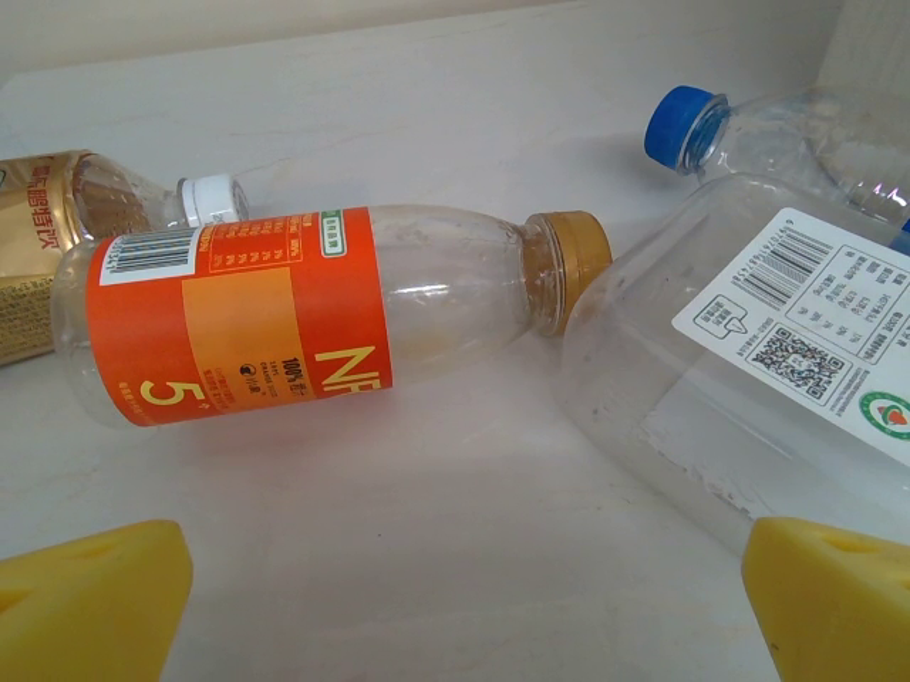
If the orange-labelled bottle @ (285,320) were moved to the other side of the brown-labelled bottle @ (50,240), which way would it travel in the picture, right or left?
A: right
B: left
B

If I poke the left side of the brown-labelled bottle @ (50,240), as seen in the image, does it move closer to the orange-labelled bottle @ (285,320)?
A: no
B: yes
B

